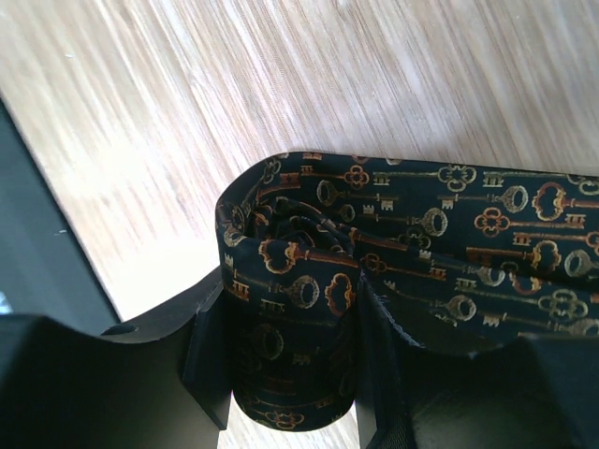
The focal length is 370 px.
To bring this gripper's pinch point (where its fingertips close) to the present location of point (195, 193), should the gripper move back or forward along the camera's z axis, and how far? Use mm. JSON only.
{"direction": "forward", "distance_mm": 34}

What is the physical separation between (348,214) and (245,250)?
0.188ft

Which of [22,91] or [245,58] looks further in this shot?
[22,91]

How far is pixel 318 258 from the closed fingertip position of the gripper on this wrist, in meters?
0.06

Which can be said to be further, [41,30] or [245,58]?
[41,30]

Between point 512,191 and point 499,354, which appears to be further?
point 512,191

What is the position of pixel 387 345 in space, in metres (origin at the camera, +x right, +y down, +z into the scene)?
(0.016, 0.022, 0.065)

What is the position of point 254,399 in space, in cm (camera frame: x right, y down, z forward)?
(-1.3, 5.0, 10.5)

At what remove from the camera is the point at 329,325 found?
96 millimetres

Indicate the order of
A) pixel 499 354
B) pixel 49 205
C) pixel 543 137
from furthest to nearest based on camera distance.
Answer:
pixel 49 205, pixel 543 137, pixel 499 354

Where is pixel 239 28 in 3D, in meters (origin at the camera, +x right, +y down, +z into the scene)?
(-0.026, -0.081, 0.151)

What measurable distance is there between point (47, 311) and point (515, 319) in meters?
0.29

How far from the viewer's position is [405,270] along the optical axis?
131mm

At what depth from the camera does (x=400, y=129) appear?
13.7 cm

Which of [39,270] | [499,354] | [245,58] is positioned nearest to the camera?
[499,354]

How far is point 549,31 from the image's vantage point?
0.11m

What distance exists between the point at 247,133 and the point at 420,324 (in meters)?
0.11

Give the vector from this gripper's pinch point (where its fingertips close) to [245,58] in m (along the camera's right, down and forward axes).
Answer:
(-0.020, -0.088, 0.004)

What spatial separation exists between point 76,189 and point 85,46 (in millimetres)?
81

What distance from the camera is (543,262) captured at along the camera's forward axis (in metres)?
0.12

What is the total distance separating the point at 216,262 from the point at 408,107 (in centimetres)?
11.8

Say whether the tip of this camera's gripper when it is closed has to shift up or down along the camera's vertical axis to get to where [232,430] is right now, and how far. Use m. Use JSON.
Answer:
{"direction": "down", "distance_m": 0.033}

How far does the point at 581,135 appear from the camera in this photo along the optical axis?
4.54 inches

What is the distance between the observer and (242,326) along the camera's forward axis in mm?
100

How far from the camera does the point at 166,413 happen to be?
0.05 metres

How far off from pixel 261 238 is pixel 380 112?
6.5 centimetres

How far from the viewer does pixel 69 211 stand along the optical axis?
227 mm
